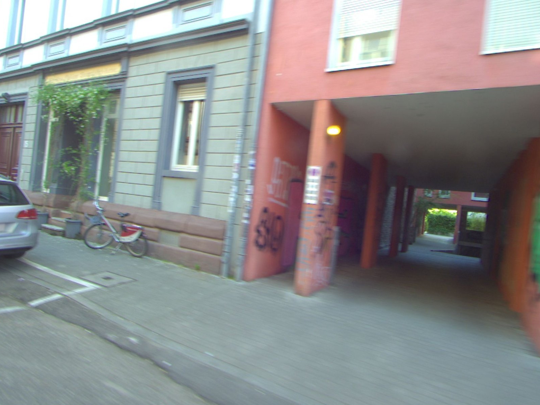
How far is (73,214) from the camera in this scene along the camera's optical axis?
852 centimetres

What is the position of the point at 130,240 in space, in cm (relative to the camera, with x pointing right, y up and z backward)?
(-289, -75, -681)

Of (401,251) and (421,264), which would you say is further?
(401,251)

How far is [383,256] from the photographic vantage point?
502 inches

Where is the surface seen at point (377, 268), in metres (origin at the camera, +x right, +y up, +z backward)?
(3.07, -1.81, -9.55)

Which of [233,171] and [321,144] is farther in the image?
[233,171]

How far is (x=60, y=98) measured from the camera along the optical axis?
871 centimetres

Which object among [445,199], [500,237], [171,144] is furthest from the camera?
[445,199]

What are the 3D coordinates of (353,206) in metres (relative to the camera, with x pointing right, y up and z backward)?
(2.76, -0.14, -11.02)

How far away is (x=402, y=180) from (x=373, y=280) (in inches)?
248

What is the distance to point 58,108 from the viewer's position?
874 cm

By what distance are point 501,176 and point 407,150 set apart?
4224mm

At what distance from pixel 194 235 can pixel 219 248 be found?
0.66 metres

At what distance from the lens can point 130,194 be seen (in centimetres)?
770

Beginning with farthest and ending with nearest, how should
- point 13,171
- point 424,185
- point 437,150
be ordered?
point 424,185, point 13,171, point 437,150

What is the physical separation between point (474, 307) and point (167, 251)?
5.92m

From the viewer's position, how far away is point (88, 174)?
8.56 metres

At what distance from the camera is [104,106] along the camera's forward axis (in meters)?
8.03

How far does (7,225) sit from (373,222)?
26.1 ft

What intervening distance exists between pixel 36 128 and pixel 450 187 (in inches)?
609

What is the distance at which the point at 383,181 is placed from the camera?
9564 millimetres

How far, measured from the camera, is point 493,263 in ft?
33.4

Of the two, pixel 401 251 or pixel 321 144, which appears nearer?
pixel 321 144
